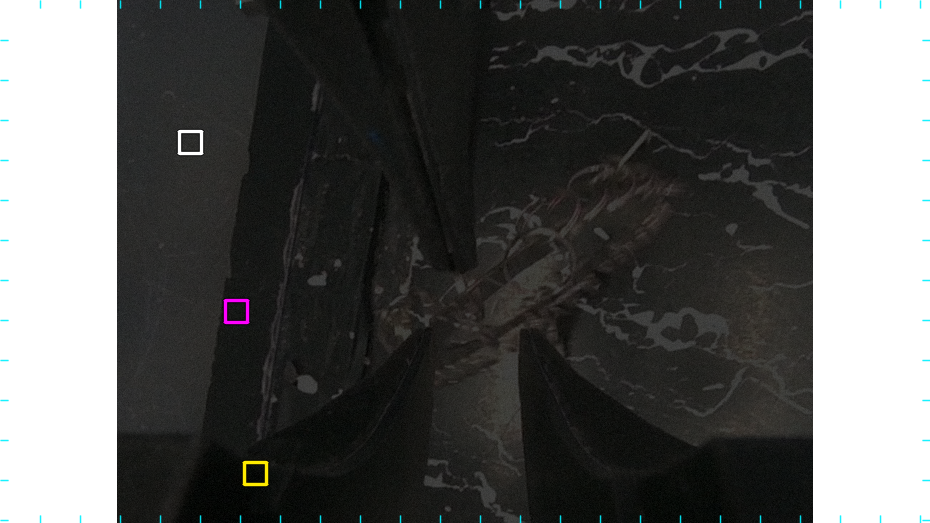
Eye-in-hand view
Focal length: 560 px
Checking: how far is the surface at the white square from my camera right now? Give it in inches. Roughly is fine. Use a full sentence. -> In this image, the depth of the surface at the white square is roughly 18 inches.
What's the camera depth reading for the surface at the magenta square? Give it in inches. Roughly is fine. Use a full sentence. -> Seen from the camera, the surface at the magenta square lies at a depth of 17 inches.
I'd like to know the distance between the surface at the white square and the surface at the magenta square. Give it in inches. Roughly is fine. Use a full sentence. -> As the crow flies, the surface at the white square to the surface at the magenta square is 6 inches.
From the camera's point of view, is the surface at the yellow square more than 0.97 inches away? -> yes
